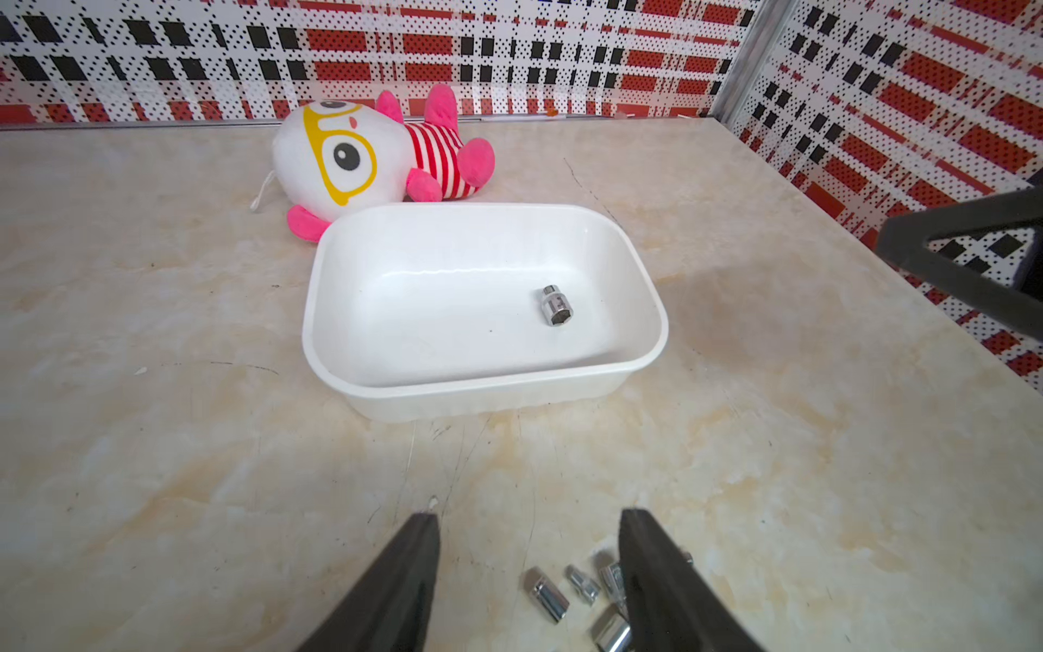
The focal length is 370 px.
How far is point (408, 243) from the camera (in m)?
0.322
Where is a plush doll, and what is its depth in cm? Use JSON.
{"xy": [356, 159], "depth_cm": 31.8}
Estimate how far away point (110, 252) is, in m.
0.309
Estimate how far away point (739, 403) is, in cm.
32.0
